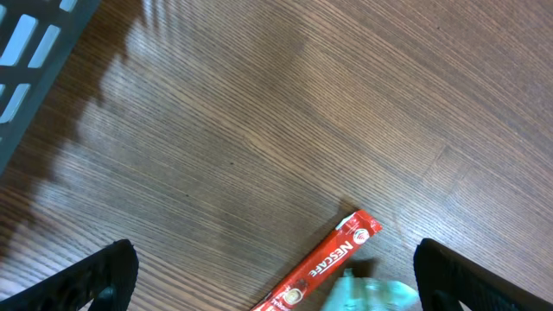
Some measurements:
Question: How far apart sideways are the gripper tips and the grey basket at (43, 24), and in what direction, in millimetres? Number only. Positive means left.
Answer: 119

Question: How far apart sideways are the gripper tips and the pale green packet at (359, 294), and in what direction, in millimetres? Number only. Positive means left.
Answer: -77

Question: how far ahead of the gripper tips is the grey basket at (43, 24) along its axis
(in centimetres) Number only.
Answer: 8.6

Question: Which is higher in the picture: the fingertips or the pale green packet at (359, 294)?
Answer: the fingertips

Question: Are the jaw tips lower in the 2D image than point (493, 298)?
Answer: no

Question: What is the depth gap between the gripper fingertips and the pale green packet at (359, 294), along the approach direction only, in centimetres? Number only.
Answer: 10.6

